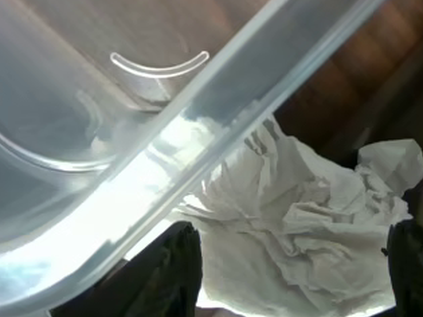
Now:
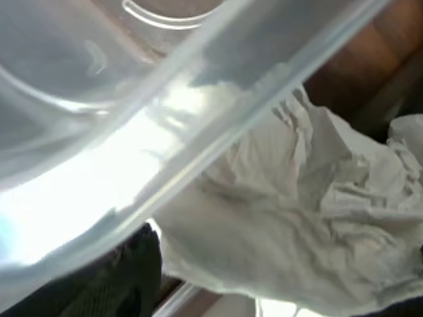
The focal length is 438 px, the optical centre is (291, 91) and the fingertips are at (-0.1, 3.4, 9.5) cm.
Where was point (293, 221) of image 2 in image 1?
[262, 240]
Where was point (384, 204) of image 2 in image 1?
[346, 221]
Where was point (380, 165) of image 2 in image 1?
[341, 186]
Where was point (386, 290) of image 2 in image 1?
[346, 301]
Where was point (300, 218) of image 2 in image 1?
[268, 237]
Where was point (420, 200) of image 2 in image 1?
[384, 218]
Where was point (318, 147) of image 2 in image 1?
[286, 171]
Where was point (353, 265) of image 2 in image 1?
[313, 277]
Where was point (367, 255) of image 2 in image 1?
[325, 268]
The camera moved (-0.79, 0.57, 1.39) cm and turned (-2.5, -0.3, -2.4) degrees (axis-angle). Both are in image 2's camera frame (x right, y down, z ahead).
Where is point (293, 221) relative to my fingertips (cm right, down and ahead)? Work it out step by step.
Same point in image 1: (262, 240)
Lens distortion: small
Corrected for the turn = (262, 240) rotated by (2.5, 0.3, 2.4) degrees = (259, 218)
Disparity in x = 259 − 293 = -34 px
Pixels from centre = 259 − 291 = -32 px
Depth = (focal length × move right − pixels from centre × move ahead) / disparity = (438 × (-0.79) − (-32) × 1.39) / (-34) = (-346.02 − (-44.48)) / (-34) = -301.54 / (-34) = 8.9 cm
Right of the camera = (x − centre x) × depth / focal length = (293 − 291) × 8.9 / 438 = 0.0 cm
Down from the camera = (y − centre y) × depth / focal length = (221 − 91) × 8.9 / 438 = 2.6 cm
From the fingertips = (right, down, depth) − fingertips = (0.0, 2.6, 8.9) − (-0.1, 3.4, 9.5) = (0.1, -0.8, -0.6) cm
Between the fingers? yes
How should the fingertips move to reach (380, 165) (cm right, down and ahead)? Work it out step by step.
Same point in image 1: (341, 186)
Lens distortion: small
Corrected for the turn = (341, 186) rotated by (2.5, 0.3, 2.4) degrees = (339, 168)
Disparity in x = 339 − 380 = -41 px
Pixels from centre = 339 − 291 = 48 px
Depth = (focal length × move right − pixels from centre × move ahead) / disparity = (438 × (-0.79) − 48 × 1.39) / (-41) = (-346.02 − 66.72) / (-41) = -412.74 / (-41) = 10.1 cm
Right of the camera = (x − centre x) × depth / focal length = (380 − 291) × 10.1 / 438 = 2.1 cm
Down from the camera = (y − centre y) × depth / focal length = (165 − 91) × 10.1 / 438 = 1.7 cm
From the fingertips = (right, down, depth) − fingertips = (2.1, 1.7, 10.1) − (-0.1, 3.4, 9.5) = (2.2, -1.7, 0.6) cm
Between the fingers? maybe
